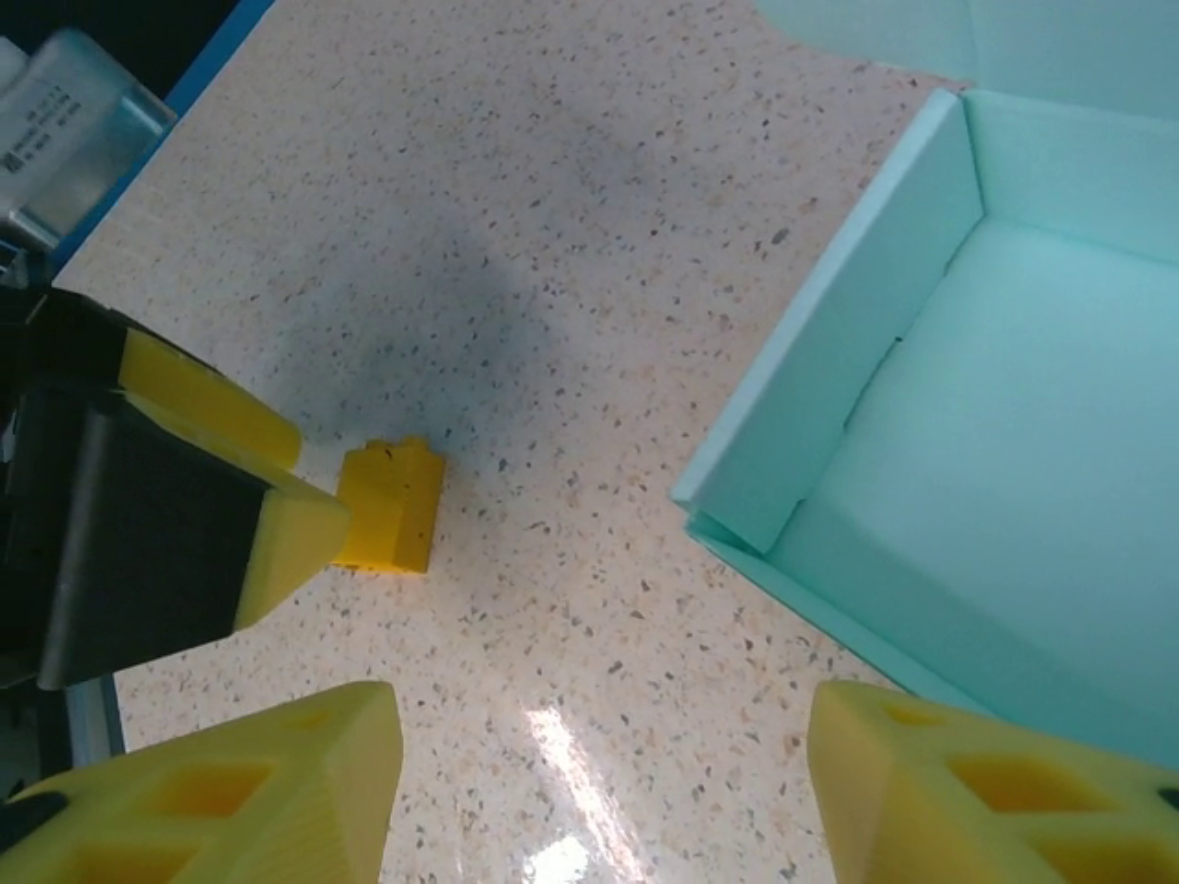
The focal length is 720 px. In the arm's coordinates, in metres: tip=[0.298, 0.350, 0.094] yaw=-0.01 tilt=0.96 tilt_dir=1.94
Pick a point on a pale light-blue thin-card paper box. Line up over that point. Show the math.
Pale light-blue thin-card paper box: at (977, 463)
Spot straight below the gripper: (779, 732)
Error right in the image ≈ 0.050 m
Error up in the image ≈ 0.054 m
Image right, in the arm's axes = (cos(yaw), sin(yaw)) = (cos(-0.01), sin(-0.01)) = (1.000, -0.010)
Image up, in the arm's axes = (-sin(yaw), cos(yaw)) = (0.010, 1.000)
Move = error right × image right + error up × image up = 0.050 × (1.000, -0.010) + 0.054 × (0.010, 1.000) = (0.051, 0.053) m
New position = tip + move = (0.298, 0.350) + (0.051, 0.053) = (0.349, 0.403) m
Length of the move = √(0.051² + 0.053²) = 0.074 m
Already lined up (within 0.02 m)? 0.074 ≥ 0.02, so no
